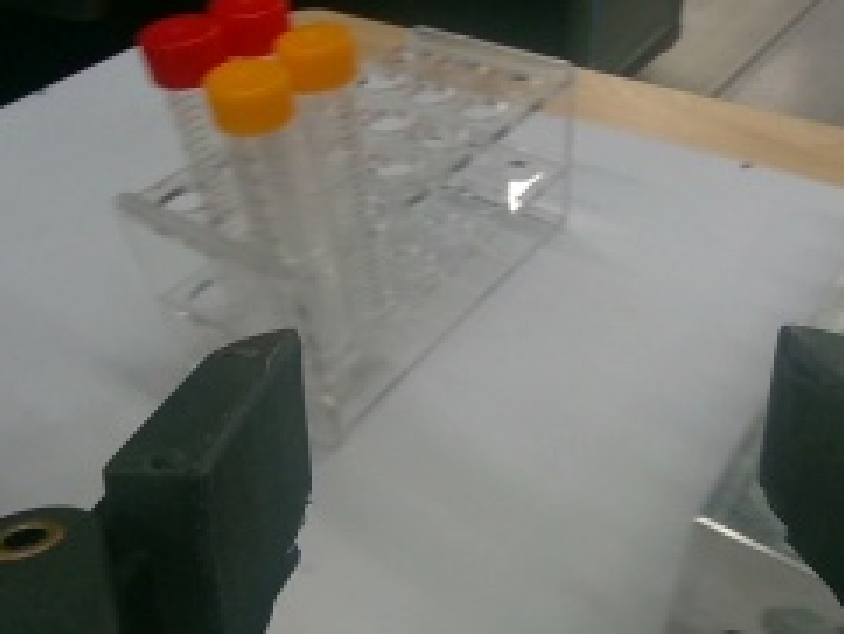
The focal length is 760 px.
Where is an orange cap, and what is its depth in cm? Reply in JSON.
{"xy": [316, 47], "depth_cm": 19.5}
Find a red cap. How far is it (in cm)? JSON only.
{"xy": [253, 8], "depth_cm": 20.1}
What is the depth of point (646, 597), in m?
0.22
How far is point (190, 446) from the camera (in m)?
0.07
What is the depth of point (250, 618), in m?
0.08
